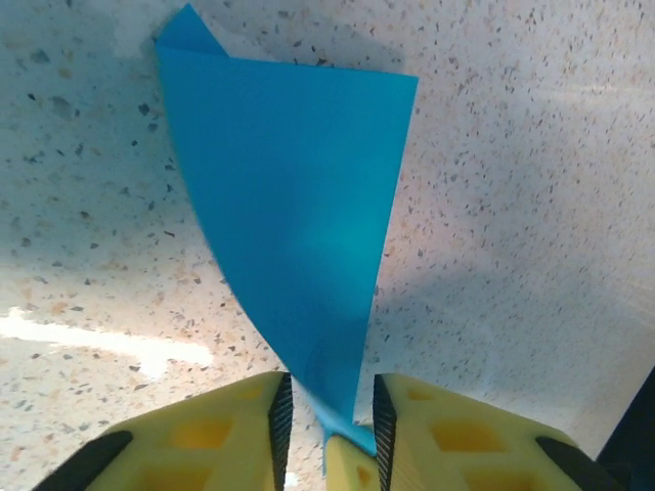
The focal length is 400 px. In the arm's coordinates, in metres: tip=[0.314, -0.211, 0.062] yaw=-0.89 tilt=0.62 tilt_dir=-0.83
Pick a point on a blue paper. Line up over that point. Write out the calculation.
Blue paper: at (290, 148)
Spot straight below the gripper: (243, 295)
Offset right in the picture: about 0.019 m
Offset up in the picture: about 0.046 m
Picture right, in the arm's axes = (cos(yaw), sin(yaw)) = (cos(-0.89), sin(-0.89)) = (0.629, -0.777)
Picture up, in the arm's axes = (-sin(yaw), cos(yaw)) = (0.777, 0.629)
Move = offset right * picture right + offset up * picture up = 0.019 * (0.629, -0.777) + 0.046 * (0.777, 0.629) = (0.048, 0.014) m
Target = tip + move = (0.314, -0.211) + (0.048, 0.014) = (0.362, -0.197) m
Length of the move = sqrt(0.048^2 + 0.014^2) = 0.050 m
Already lined up (within 0.02 m)? 0.050 >= 0.02, so no
